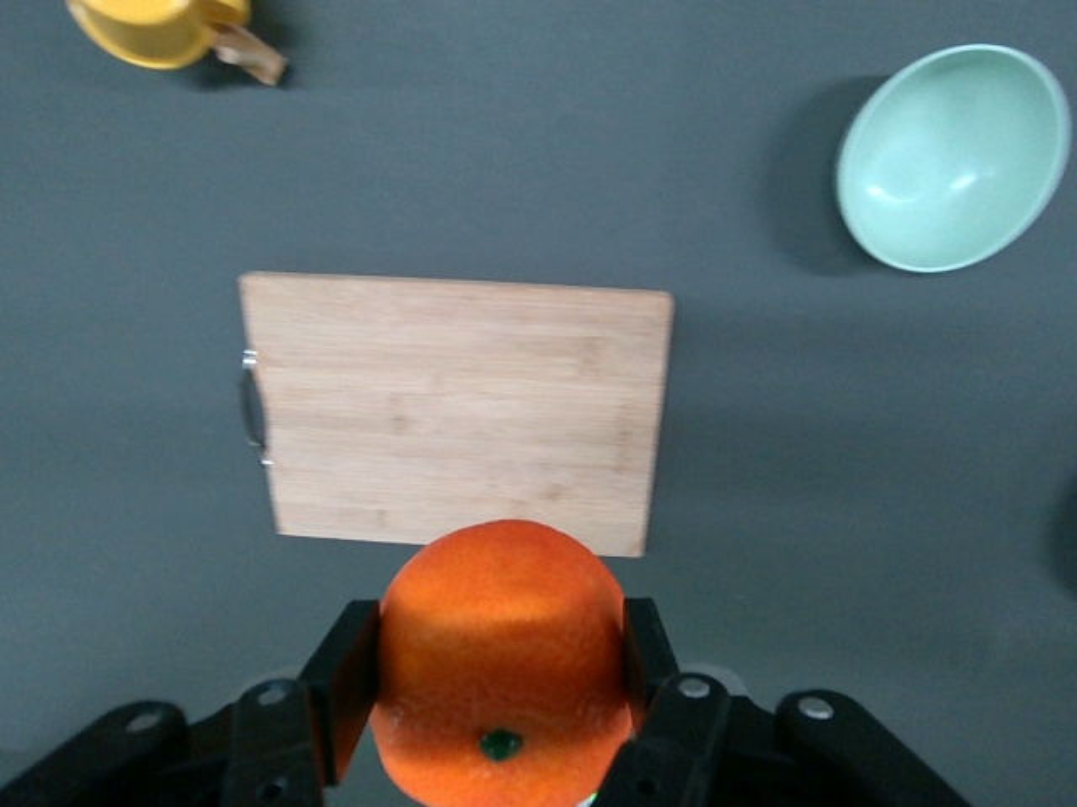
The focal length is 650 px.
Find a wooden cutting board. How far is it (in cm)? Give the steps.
Location: (431, 407)
Edge pixels: (261, 401), (659, 424)
Size in pixels = √((659 − 261)² + (424 − 401)²) = 399 px
True size ≈ 33.0 cm
Distance = focal length × true size / size in pixels = 650 × 33.0 / 399 = 53.8 cm
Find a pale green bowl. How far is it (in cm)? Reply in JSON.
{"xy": [954, 152], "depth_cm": 44.4}
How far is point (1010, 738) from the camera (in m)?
0.67
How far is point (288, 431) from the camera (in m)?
0.55
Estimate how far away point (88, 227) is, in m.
0.50
